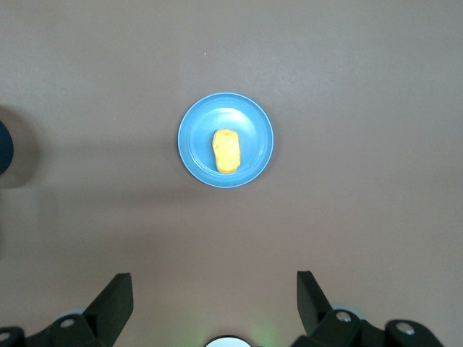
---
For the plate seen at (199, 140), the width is 195 mm.
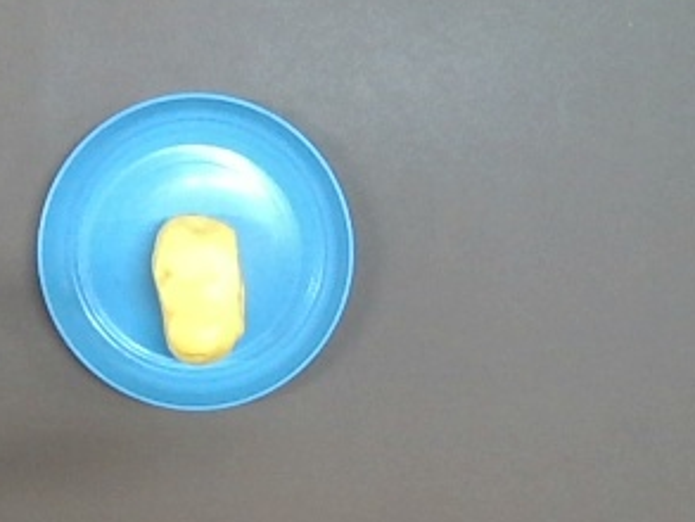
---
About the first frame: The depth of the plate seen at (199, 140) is 593 mm.
